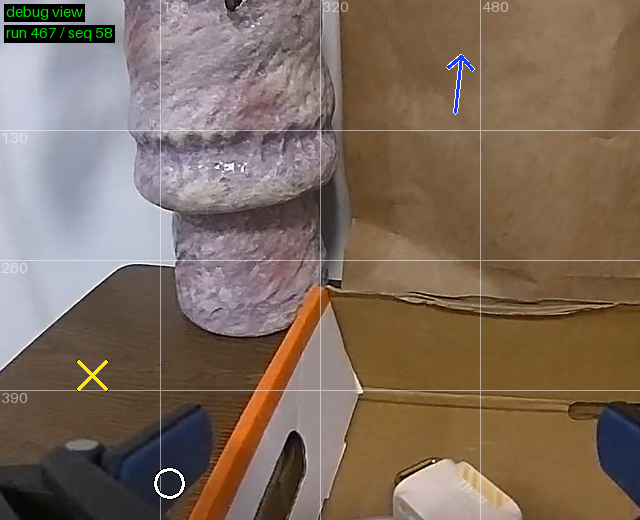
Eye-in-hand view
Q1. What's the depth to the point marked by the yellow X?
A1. 37.3 centimeters

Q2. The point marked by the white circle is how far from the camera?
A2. 11.4 centimeters

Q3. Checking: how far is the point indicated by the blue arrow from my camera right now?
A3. 33.0 centimeters

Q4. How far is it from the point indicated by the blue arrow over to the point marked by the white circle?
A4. 29.3 centimeters

